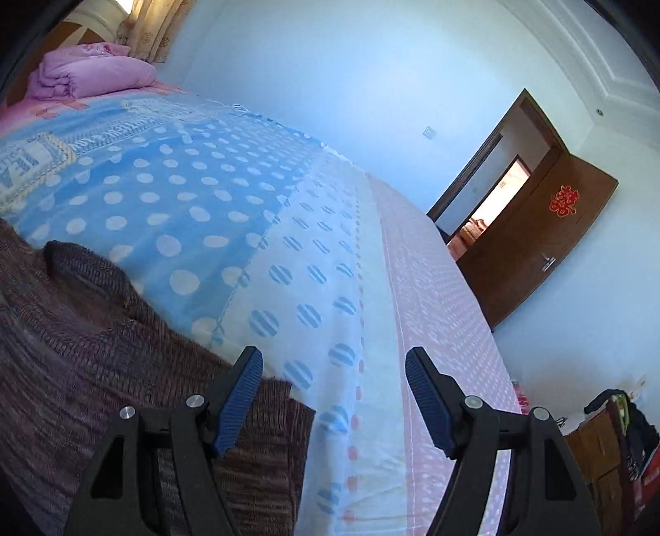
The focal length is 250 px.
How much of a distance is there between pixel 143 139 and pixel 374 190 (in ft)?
2.505

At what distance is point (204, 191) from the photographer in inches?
13.41

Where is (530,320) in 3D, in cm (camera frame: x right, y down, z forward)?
(161.4, 30.5, 159.6)

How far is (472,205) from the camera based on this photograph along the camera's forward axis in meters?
3.569

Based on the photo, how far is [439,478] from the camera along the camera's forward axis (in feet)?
0.676

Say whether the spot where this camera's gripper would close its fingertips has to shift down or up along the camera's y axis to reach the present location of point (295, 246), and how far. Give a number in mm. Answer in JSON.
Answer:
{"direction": "up", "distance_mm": 89}

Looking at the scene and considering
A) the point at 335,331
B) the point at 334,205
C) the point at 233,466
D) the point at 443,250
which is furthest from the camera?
the point at 443,250

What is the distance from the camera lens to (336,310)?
1.042ft

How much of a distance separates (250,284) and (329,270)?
0.133 metres

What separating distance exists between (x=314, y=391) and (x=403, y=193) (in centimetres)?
205.9

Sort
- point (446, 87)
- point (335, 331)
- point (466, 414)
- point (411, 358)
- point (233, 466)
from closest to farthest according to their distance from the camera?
1. point (466, 414)
2. point (411, 358)
3. point (233, 466)
4. point (335, 331)
5. point (446, 87)

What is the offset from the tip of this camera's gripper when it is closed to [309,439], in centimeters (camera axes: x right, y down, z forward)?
(-2.1, 9.4, 5.3)

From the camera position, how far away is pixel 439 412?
73 millimetres

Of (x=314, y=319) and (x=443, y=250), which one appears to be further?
(x=443, y=250)

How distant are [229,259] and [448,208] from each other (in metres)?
4.019

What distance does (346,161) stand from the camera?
39.90 inches

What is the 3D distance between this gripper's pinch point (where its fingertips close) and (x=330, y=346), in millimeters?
145

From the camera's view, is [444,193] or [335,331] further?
[444,193]

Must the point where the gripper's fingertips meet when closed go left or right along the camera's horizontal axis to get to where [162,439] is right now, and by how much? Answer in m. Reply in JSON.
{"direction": "left", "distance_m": 0.054}

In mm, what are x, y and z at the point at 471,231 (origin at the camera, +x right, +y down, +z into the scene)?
(2588, -968, 4178)

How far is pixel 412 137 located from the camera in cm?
169.4

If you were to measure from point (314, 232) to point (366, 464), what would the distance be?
349 millimetres

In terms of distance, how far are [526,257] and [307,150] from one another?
80.72 inches

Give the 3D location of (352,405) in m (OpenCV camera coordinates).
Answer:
(0.020, 0.123, 0.233)

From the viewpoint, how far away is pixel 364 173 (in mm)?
1016

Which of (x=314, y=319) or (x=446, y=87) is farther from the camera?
(x=446, y=87)

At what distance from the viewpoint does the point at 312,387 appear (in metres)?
0.223
